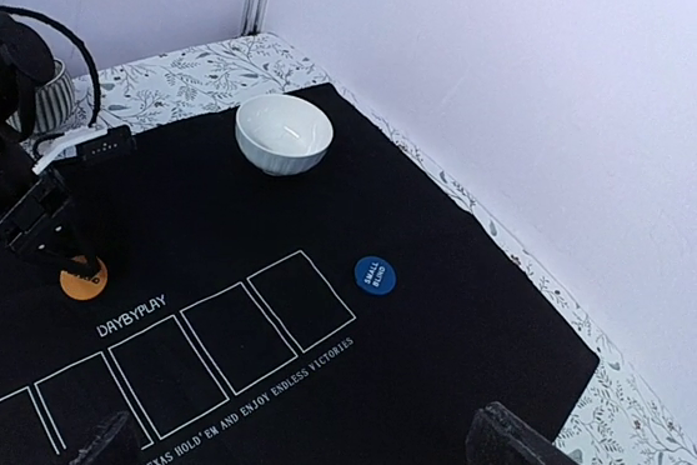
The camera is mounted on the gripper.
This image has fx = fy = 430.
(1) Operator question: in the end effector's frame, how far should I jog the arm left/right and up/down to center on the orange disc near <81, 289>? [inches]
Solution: left 8.2 inches, down 5.2 inches
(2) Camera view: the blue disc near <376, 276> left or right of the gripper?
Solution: right
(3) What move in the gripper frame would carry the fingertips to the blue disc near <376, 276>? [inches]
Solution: right 3.3 inches, down 6.6 inches, forward 12.8 inches
